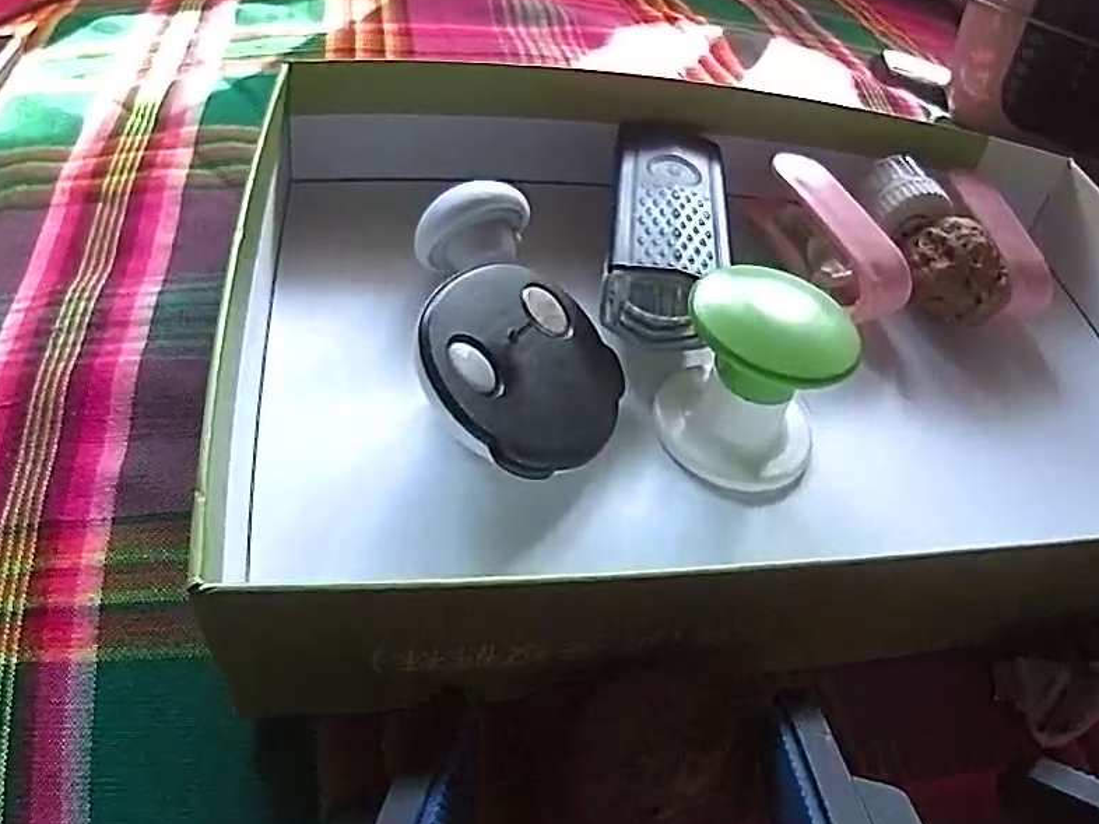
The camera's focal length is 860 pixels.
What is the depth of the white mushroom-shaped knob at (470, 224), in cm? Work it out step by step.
Real span ≈ 2.5 cm
Opposite edges: (414, 237), (530, 212)
Span in the image = √((530 − 414)² + (237 − 212)²) = 119 px
Depth = focal length × real span ÷ span in the image = 860 × 2.5 ÷ 119 = 18.1 cm
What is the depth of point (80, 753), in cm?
10.9
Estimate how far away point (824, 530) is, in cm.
16.5
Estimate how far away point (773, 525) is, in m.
0.163
